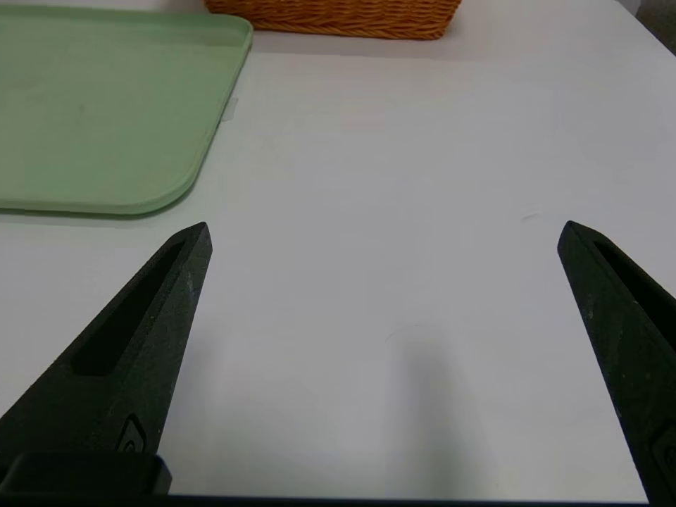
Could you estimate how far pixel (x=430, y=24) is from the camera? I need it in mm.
419 millimeters.
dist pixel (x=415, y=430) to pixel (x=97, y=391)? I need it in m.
0.142 meters.
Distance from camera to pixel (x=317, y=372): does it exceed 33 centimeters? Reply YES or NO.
NO.
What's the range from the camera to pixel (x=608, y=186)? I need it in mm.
294 millimeters.
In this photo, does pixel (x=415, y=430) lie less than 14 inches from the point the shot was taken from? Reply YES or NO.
YES.
